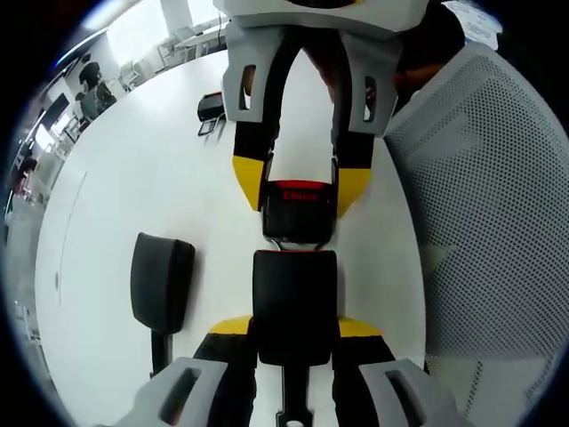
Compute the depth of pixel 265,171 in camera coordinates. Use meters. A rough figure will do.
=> I'd estimate 0.12 m.
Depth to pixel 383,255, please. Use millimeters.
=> Estimated at 137 mm.
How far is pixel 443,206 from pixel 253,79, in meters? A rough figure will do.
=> Somewhere around 0.18 m.
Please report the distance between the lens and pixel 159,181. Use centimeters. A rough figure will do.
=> Estimated at 17 cm.
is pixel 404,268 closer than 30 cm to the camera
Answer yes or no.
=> yes
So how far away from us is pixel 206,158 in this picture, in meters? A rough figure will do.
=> 0.18 m or so.
